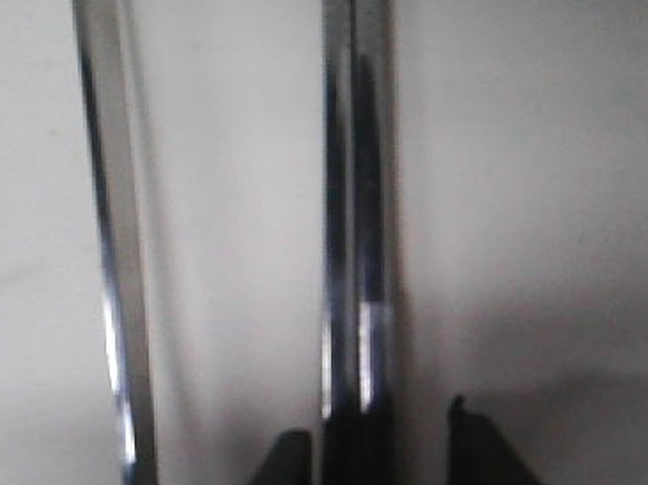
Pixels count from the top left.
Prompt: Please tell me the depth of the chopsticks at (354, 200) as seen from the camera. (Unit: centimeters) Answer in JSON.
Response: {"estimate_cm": 12.6}

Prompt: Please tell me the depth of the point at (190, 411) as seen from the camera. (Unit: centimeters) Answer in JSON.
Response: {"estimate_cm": 13.3}

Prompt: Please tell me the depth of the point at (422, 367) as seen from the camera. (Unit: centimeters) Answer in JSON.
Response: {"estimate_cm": 12.6}

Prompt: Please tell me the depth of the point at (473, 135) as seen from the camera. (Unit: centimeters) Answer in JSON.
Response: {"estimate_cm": 12.4}

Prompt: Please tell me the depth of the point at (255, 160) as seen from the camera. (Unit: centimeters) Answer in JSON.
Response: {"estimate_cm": 12.9}

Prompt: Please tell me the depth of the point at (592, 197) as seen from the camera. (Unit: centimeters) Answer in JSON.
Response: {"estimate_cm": 12.1}

